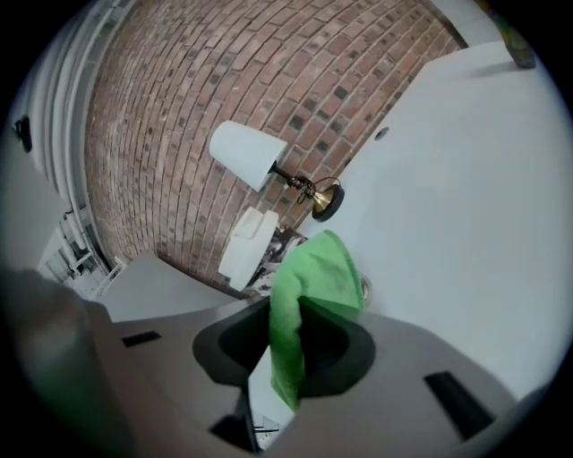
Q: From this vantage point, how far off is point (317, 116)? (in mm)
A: about 373 millimetres
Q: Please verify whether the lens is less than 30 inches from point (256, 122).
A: yes
